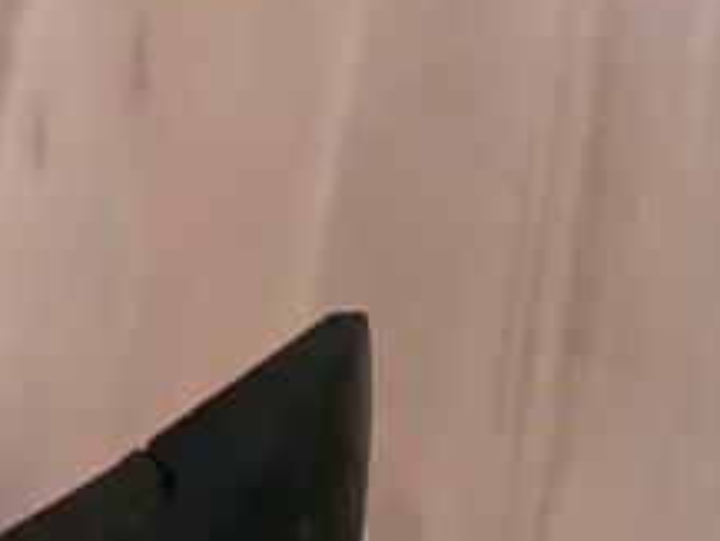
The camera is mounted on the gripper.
As seen in the photo, which lies farther from the camera: the spot at (x=270, y=416) or the spot at (x=170, y=393)? Answer: The spot at (x=170, y=393).
Which is the more faraway one, the spot at (x=240, y=429) or the spot at (x=499, y=243)? Answer: The spot at (x=499, y=243).
Guess how far the spot at (x=61, y=11) is from the lens. Use centimetres. Answer: 29.0 cm.
In this picture, how far from the camera is the spot at (x=505, y=333) (centimetres)? Answer: 27.8 cm.
Looking at this photo, what's the depth of the spot at (x=439, y=270) (centimetres)? Answer: 28.0 cm.
